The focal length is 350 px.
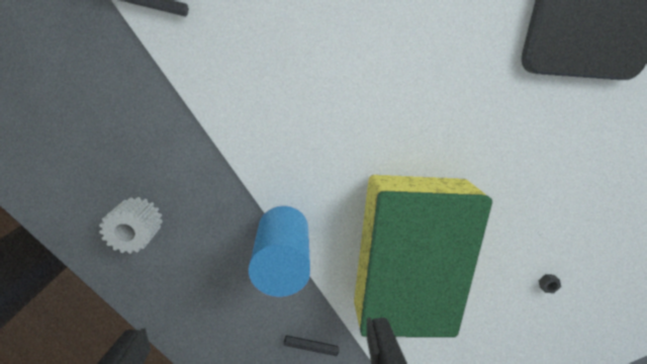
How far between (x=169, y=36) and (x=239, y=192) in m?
0.10

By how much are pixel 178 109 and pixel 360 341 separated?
0.714 ft

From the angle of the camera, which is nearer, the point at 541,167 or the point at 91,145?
the point at 91,145

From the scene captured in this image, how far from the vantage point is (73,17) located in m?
0.19

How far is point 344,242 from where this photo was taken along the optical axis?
0.24m

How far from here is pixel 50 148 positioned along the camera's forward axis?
0.21 metres

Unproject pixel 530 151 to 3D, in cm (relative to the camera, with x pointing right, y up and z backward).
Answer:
(13.6, 2.0, -23.0)

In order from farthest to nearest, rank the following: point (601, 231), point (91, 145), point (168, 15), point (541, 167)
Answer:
point (601, 231) → point (541, 167) → point (91, 145) → point (168, 15)

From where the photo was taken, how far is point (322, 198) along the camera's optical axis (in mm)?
232

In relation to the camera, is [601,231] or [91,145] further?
[601,231]

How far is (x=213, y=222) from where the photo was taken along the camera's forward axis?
0.23 meters

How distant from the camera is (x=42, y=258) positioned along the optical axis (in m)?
0.48

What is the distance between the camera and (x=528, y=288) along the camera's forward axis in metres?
0.27

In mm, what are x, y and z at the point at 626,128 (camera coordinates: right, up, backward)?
(199, 35, -228)

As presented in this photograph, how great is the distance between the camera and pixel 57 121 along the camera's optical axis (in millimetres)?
206

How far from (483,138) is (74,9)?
0.814ft

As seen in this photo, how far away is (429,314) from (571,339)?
159mm
